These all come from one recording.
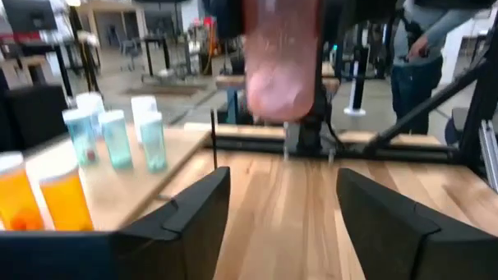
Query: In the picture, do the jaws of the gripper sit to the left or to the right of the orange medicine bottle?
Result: right
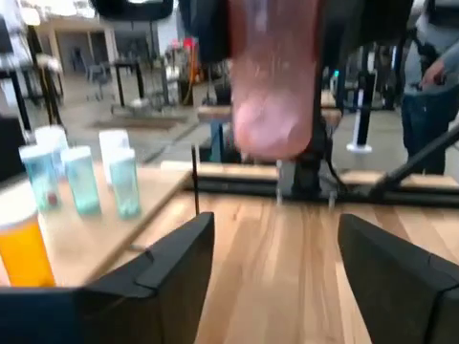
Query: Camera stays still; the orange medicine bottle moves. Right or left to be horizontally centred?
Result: right
